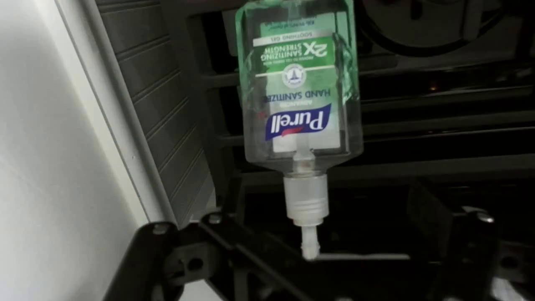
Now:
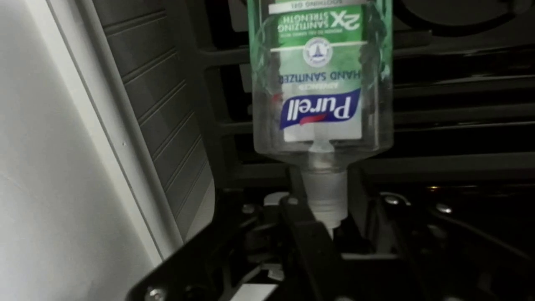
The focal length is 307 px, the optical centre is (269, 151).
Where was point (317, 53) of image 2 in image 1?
[294, 77]
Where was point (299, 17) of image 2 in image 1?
[278, 48]
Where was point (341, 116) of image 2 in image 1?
[315, 127]
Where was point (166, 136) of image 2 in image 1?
[170, 149]
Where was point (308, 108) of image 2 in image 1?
[288, 122]
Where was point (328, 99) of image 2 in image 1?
[304, 114]
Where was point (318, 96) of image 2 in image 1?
[296, 112]
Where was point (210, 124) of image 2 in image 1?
[209, 137]
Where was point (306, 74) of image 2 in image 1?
[285, 94]
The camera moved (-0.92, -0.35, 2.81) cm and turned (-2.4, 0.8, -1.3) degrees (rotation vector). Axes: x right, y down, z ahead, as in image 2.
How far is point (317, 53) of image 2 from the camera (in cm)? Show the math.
Match in image 1: (294, 77)
Lens distortion: small
Without the rotation = (294, 77) rotated by (2.4, -0.8, 1.3) degrees = (292, 64)
Shift in x = 292 - 317 = -25 px
Pixels from centre = 292 - 269 = 23 px
Depth = (focal length * move right - pixels from centre * move ahead) / shift = (307 * (-0.92) - 23 * 2.81) / (-25) = (-282.44 - 64.63) / (-25) = -347.07 / (-25) = 13.9 cm
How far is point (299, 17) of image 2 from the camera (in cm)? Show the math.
Match in image 1: (278, 48)
Lens distortion: small
Without the rotation = (278, 48) rotated by (2.4, -0.8, 1.3) degrees = (276, 34)
Shift in x = 276 - 299 = -23 px
Pixels from centre = 276 - 269 = 7 px
Depth = (focal length * move right - pixels from centre * move ahead) / shift = (307 * (-0.92) - 7 * 2.81) / (-23) = (-282.44 - 19.67) / (-23) = -302.11 / (-23) = 13.1 cm
